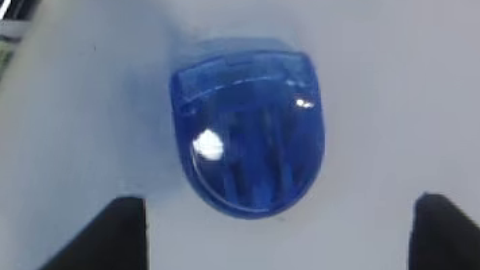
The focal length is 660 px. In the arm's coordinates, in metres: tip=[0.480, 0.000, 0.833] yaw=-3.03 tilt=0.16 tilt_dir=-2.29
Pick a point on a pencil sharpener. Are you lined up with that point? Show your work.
Pencil sharpener: pixel (247, 124)
Where the gripper would land: (257, 154)
Offset right in the picture ≈ -0.002 m
Offset up in the picture ≈ 0.007 m
Picture right, in the arm's axes = (cos(yaw), sin(yaw)) = (cos(-3.03), sin(-3.03)) = (-0.994, -0.111)
Picture up, in the arm's axes = (-sin(yaw), cos(yaw)) = (0.111, -0.994)
Move = offset right × picture right + offset up × picture up = -0.002 × (-0.994, -0.111) + 0.007 × (0.111, -0.994) = (0.003, -0.007) m
Target = tip + move = (0.480, 0.000) + (0.003, -0.007) = (0.483, -0.007) m
Distance to move = √(0.003² + (-0.007)²) = 0.008 m
Lined up (within 0.02 m)? 0.008 < 0.02, so yes
